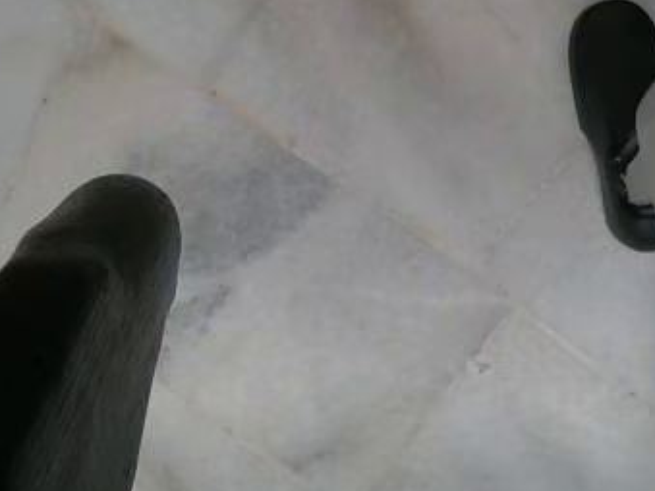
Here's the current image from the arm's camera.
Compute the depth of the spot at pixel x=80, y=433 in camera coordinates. 0.071m
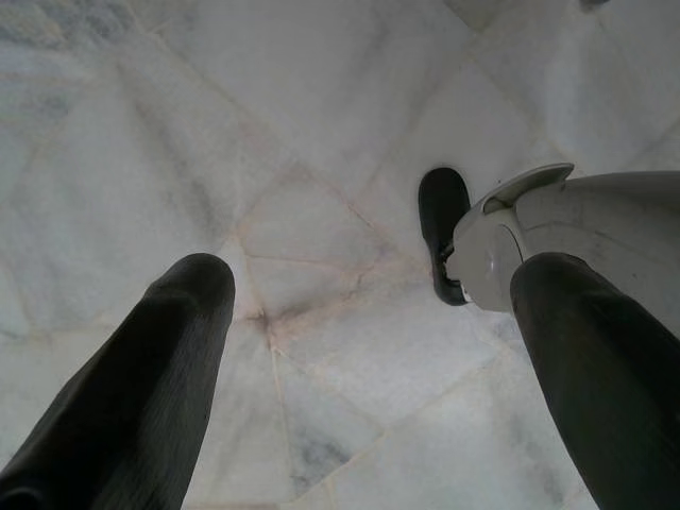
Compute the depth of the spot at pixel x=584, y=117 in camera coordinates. 0.558m
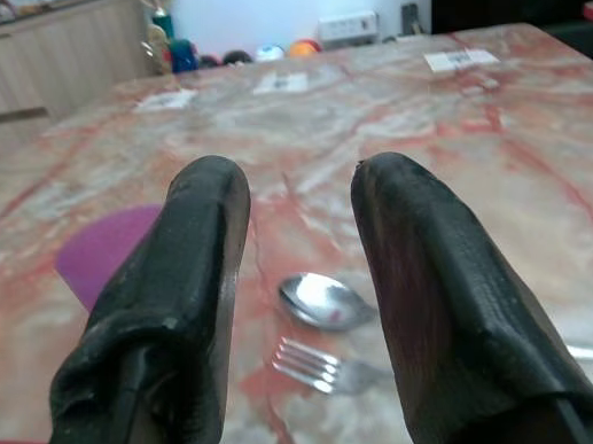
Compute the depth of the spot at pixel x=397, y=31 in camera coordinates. 1.369m
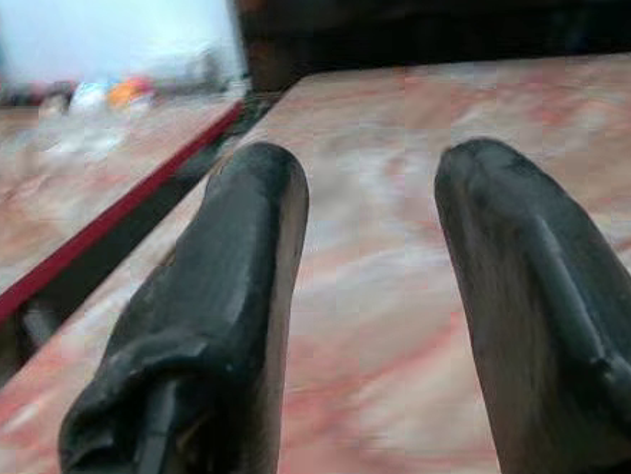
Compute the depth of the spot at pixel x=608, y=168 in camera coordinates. 0.458m
